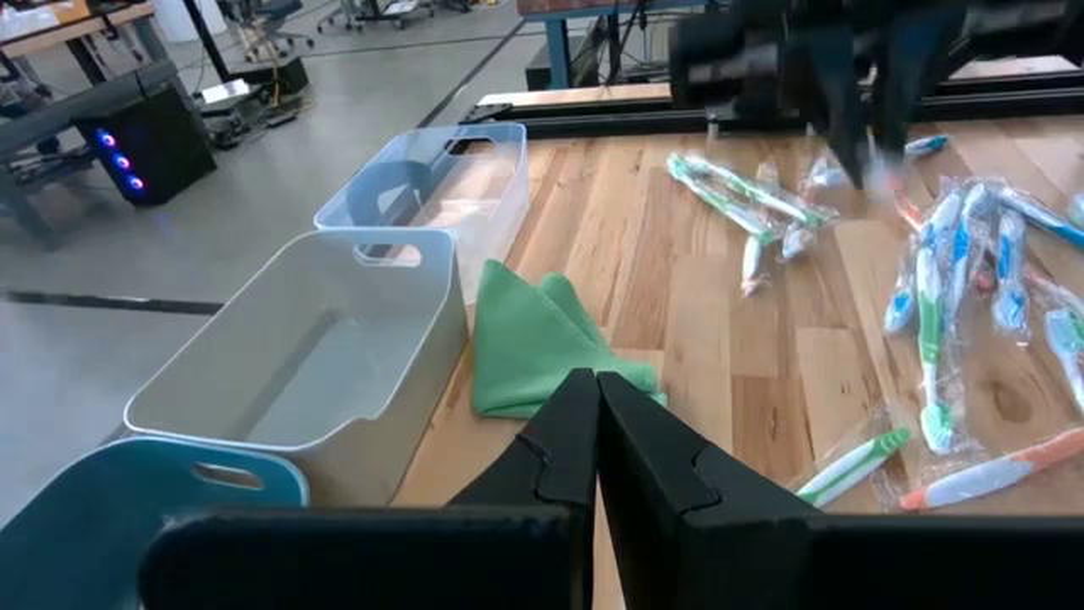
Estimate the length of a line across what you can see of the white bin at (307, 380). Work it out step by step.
Actual size: about 15.4 cm
Edges: (226, 306), (441, 393)
Size in pixels = sqrt((441 - 226)^2 + (393 - 306)^2) = 232 px
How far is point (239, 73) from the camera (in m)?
4.275
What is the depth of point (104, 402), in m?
1.776
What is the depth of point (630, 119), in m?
0.680
